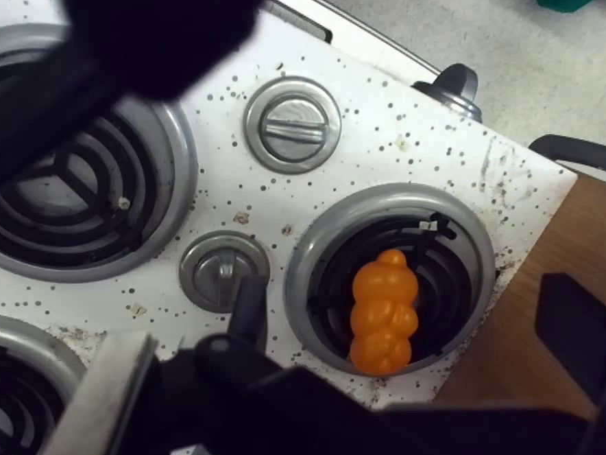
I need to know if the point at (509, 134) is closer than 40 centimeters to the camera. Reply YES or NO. NO
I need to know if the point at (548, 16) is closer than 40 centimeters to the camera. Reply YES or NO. NO
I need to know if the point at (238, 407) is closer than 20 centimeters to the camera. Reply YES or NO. YES
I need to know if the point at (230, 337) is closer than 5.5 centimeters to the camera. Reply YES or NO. NO
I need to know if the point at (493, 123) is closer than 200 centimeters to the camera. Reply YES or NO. YES
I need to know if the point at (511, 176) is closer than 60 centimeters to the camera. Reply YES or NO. YES
